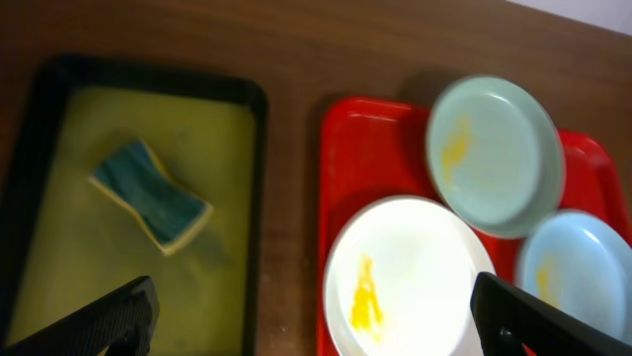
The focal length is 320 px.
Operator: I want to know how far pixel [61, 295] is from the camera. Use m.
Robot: 0.249
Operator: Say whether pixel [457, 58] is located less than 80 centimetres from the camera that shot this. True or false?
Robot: true
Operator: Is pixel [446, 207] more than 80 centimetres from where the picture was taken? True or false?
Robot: false
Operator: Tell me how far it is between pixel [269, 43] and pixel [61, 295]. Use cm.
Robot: 30.9
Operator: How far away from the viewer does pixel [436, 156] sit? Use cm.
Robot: 35.9
